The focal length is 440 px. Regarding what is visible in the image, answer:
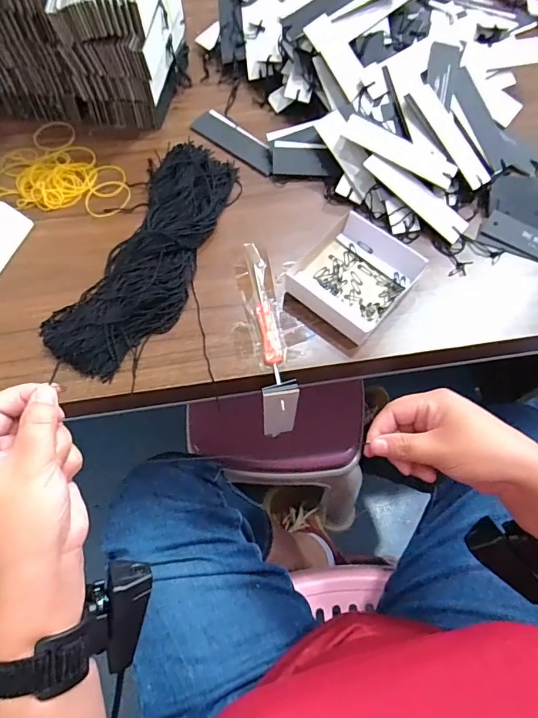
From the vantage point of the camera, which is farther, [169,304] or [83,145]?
[83,145]

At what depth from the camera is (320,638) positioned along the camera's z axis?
41.5 cm

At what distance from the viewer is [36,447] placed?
265 mm

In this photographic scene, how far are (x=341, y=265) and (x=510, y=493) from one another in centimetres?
25.8

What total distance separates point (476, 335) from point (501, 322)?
0.030m

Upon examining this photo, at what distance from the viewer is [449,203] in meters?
0.491

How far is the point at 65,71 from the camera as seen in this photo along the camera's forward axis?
0.491m

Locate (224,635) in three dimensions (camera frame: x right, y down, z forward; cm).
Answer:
(-4.6, 28.7, 46.0)

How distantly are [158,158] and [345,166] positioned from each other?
0.214 m

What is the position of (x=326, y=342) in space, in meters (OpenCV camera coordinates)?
(0.055, -0.015, 0.423)

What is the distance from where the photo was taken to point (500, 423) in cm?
34.0

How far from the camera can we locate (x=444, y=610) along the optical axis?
49.0cm

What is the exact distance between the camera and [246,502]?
63.0 cm

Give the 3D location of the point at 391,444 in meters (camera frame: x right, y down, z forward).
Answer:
(0.098, 0.068, 0.354)

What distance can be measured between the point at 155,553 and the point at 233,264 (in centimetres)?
32.2

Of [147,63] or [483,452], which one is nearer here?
[483,452]

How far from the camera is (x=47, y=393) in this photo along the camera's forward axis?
0.935 ft

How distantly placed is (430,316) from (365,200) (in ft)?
0.486

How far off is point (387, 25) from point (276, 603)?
26.67 inches

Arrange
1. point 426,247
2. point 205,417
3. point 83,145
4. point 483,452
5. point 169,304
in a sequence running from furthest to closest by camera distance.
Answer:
point 205,417
point 83,145
point 426,247
point 169,304
point 483,452

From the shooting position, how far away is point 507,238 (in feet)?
1.540

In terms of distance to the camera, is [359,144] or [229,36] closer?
[359,144]

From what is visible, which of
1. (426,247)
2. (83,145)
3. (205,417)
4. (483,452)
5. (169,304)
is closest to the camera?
(483,452)
